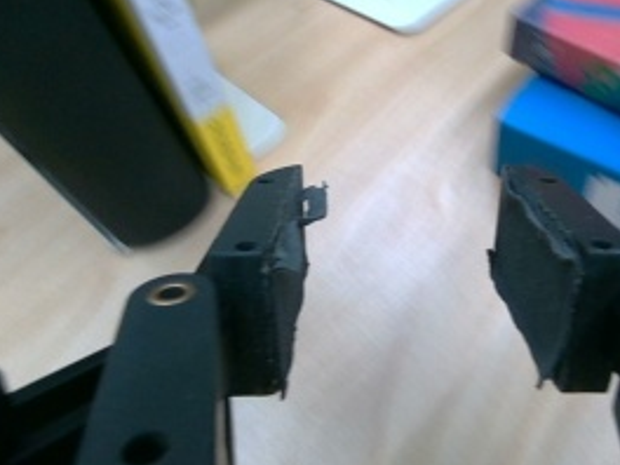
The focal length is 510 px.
The 3D distance between the black book at (x=22, y=69) and the yellow-spined book at (x=177, y=55) comes to 0.038 m.
From the lens, the black book at (x=22, y=69) is about 0.136 m away.
The camera is separated from the yellow-spined book at (x=177, y=55) by 0.150 m.
The camera sees the surface at (x=1, y=57) at a depth of 0.132 m.
Seen from the camera, the surface at (x=456, y=66) lies further off than the surface at (x=571, y=34) by about 0.075 m.
